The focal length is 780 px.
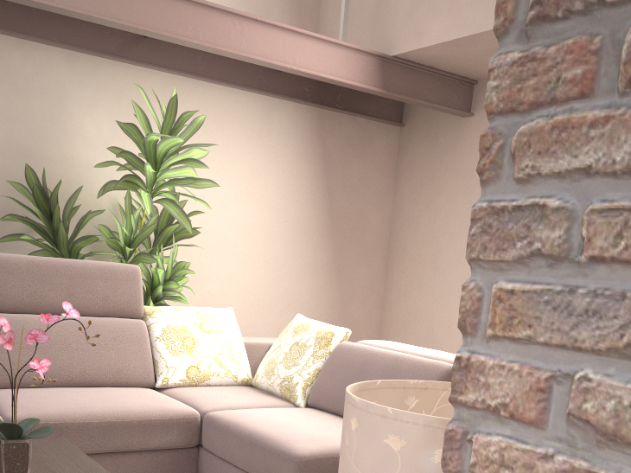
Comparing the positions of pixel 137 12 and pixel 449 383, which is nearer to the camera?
pixel 449 383

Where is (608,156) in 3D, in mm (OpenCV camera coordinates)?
(259, -69, 723)

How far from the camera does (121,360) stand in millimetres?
3649

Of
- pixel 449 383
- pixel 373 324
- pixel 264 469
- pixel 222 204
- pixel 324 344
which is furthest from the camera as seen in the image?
pixel 373 324

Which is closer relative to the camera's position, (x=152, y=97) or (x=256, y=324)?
(x=152, y=97)

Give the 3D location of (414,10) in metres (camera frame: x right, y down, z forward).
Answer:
(0.55, -1.20, 4.79)

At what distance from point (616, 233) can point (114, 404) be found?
9.13ft

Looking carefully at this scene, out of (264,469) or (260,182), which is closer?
(264,469)

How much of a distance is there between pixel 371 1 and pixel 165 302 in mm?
2170

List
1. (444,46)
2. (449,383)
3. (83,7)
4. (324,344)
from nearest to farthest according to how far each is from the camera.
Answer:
(449,383), (324,344), (83,7), (444,46)

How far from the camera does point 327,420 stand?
3166 mm

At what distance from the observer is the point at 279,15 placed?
18.0 ft

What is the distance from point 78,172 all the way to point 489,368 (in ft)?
13.7

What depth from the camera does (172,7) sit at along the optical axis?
4222 millimetres

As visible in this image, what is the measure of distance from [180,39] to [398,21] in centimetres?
135

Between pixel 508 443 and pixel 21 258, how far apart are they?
3.23m

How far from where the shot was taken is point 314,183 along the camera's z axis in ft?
18.1

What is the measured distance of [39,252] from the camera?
4.32 m

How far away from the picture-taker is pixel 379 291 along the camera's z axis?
19.1 feet

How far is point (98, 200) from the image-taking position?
472 centimetres

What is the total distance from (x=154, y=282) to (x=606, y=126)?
3782 millimetres

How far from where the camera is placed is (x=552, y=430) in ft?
2.42

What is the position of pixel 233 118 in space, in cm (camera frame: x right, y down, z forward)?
(-50, -69, 519)
